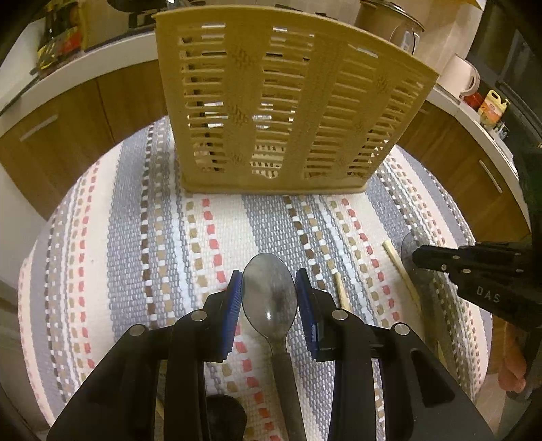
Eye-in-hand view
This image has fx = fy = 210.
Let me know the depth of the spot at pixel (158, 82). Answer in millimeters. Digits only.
265
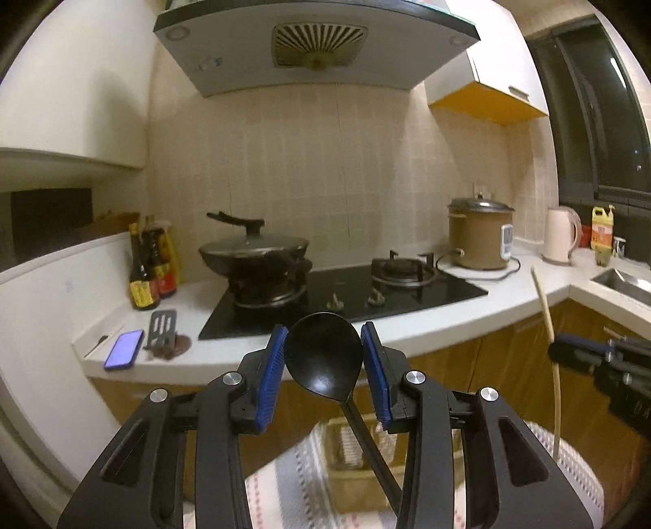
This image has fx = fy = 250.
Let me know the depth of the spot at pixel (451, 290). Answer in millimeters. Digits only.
613
